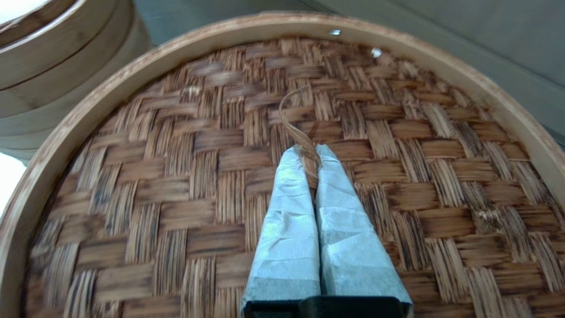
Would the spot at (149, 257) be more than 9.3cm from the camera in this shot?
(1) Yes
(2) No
1
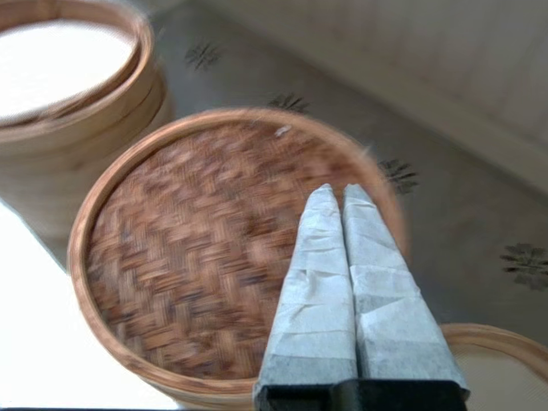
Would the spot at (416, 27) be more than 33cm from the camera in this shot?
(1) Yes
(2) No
1
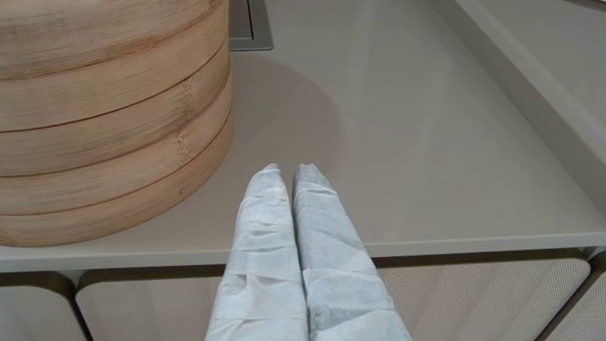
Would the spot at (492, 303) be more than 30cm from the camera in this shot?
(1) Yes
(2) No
1
